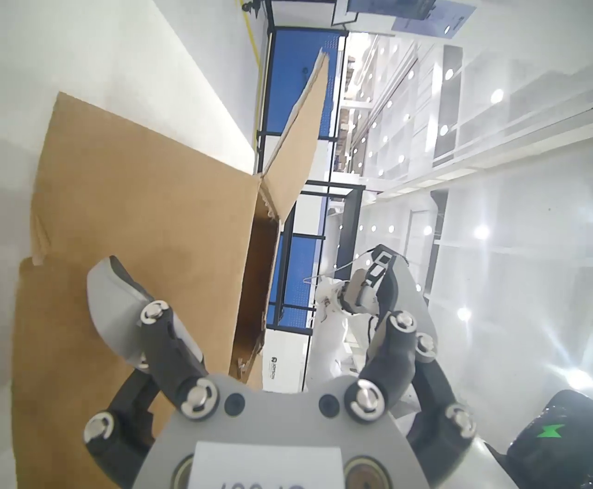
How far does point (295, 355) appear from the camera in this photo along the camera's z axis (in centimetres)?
350.1

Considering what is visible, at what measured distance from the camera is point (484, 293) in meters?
3.519

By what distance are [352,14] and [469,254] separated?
4.034 metres

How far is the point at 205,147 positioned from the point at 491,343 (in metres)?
4.822

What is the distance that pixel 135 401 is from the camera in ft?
0.247

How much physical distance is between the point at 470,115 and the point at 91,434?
5294mm

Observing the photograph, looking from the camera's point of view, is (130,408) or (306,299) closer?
(130,408)

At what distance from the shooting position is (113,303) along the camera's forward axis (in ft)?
0.256

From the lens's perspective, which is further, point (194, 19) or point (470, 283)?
point (470, 283)

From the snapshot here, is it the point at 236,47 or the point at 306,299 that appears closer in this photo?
the point at 236,47

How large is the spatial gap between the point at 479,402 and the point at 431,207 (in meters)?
3.688

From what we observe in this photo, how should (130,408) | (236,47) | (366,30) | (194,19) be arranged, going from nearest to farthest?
(130,408), (194,19), (236,47), (366,30)

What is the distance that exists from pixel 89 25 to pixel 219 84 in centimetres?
202.0

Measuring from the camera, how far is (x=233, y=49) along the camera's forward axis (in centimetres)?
188.4

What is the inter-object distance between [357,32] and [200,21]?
2552 millimetres

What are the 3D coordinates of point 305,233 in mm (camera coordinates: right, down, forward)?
(335, -230, 3308)

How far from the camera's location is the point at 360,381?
0.060 metres

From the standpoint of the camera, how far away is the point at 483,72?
3226 millimetres

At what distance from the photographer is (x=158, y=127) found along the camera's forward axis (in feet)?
0.872

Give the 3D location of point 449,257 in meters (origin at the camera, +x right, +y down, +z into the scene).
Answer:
(3.234, 0.176, 4.205)

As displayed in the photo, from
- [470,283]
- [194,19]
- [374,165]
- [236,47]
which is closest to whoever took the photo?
[194,19]

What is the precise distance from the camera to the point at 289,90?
296.4 centimetres

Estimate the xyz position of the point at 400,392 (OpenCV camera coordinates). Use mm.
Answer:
(34, 42, 62)
